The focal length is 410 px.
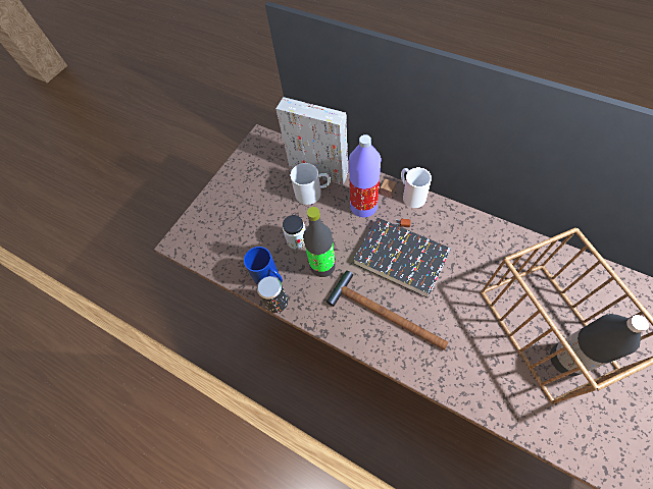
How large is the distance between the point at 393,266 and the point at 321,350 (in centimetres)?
74.5

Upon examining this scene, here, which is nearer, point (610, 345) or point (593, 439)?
point (610, 345)

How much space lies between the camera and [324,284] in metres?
1.213

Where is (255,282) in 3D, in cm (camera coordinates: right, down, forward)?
(-21.0, 11.3, 121.6)

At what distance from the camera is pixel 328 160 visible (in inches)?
50.81

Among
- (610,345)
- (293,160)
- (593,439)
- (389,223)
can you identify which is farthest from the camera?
(293,160)

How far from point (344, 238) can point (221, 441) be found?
1.001 meters

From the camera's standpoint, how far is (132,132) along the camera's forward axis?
2480 mm

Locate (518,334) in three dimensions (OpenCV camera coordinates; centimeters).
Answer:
(51.7, 24.3, 110.6)

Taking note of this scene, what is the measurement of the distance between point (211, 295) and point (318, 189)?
0.908 meters

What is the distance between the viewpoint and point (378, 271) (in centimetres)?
119.8

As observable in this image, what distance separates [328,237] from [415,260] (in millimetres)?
297

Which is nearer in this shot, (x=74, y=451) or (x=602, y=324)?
(x=602, y=324)

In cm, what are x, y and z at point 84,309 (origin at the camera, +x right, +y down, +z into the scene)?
(-35.8, 9.6, 60.7)

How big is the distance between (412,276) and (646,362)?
0.547 meters

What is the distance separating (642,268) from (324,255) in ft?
3.772

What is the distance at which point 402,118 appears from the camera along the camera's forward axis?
1422 millimetres

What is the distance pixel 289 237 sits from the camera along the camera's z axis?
1.211 m

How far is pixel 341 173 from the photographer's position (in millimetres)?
1323

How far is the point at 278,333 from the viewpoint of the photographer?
1.833m

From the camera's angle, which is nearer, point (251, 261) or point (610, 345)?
point (610, 345)

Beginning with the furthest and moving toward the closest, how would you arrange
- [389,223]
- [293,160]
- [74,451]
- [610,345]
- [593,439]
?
[74,451] → [293,160] → [389,223] → [593,439] → [610,345]

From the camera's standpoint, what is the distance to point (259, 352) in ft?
5.898
